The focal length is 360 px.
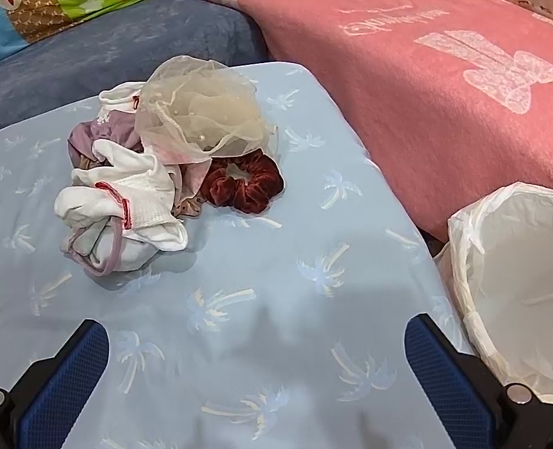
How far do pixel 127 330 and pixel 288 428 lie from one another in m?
0.146

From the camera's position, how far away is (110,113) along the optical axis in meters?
0.350

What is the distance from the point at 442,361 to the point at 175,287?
0.240 m

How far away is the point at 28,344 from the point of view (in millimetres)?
251

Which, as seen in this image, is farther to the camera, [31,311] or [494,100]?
[494,100]

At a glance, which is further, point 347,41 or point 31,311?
point 347,41

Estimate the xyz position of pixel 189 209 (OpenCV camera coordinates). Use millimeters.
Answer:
(-81, -14, 333)

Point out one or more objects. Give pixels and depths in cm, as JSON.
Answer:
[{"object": "lined bin", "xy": [551, 296], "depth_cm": 37.6}, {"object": "blue cloth", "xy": [155, 302], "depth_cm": 28.2}]

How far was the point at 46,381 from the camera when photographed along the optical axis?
0.234 feet

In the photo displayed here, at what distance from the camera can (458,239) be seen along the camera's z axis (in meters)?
0.291

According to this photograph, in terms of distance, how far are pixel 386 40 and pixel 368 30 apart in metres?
0.043

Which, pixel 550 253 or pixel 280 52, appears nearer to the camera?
pixel 550 253

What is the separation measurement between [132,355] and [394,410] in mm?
198

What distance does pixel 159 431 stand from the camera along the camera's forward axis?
215 mm

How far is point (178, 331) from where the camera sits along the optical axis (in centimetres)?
26.5

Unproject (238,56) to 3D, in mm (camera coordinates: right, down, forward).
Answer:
(-83, -385, 770)

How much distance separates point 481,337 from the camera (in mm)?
235

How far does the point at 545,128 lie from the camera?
0.360 metres
